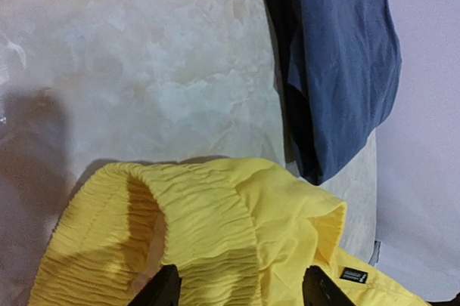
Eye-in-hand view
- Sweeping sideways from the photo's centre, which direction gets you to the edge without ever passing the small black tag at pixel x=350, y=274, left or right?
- Left.
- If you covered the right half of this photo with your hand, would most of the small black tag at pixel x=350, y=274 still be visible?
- No.
